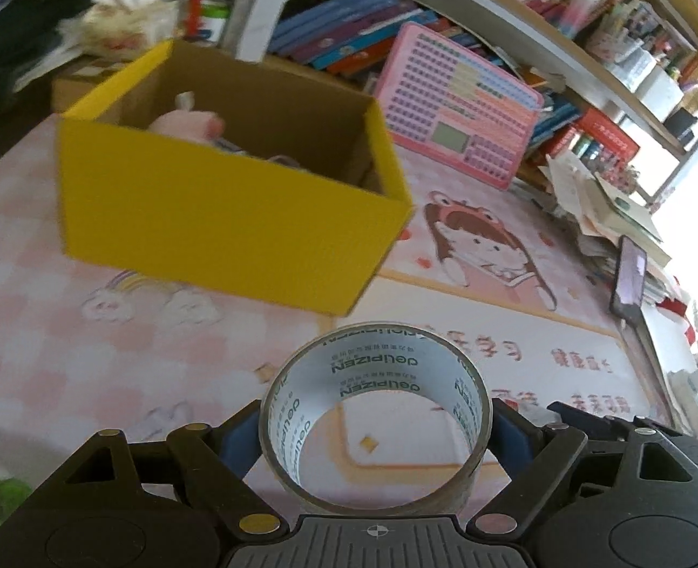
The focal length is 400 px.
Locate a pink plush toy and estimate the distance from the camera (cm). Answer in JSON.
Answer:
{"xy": [184, 122], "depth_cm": 30.9}

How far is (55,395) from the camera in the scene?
7.67 inches

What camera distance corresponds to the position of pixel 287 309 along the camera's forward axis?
32.0 centimetres

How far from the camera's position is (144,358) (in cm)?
24.0

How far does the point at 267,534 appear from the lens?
0.184 feet

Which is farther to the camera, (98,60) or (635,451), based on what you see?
(98,60)

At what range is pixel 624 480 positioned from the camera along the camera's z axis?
0.194 feet

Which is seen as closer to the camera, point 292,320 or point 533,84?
point 292,320

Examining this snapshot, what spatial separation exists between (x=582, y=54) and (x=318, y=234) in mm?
676

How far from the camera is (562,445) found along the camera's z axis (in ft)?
0.260

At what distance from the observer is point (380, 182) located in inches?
12.67

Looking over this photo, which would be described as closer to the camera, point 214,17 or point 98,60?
point 98,60

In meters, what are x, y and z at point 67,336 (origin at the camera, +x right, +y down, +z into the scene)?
(-0.191, 0.032, 0.223)

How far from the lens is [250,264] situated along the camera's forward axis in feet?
0.939

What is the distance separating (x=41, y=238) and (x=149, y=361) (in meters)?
0.154

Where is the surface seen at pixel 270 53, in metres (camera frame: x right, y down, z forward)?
(-0.151, -0.423, 0.646)

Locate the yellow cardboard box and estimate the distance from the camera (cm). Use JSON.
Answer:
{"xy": [226, 221], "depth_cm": 25.8}

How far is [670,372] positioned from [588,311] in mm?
203

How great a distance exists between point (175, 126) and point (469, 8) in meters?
0.746
